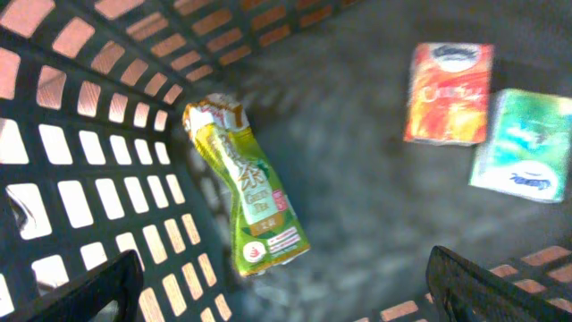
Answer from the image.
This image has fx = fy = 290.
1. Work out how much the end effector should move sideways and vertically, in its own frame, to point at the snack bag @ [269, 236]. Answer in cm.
In the tool frame, pointing the fingers straight at the snack bag @ [269, 236] calls for a shift of 1.1 centimeters left and 5.9 centimeters down.
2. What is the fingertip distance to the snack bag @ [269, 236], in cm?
The snack bag @ [269, 236] is located 10.2 centimeters from the end effector's fingertips.
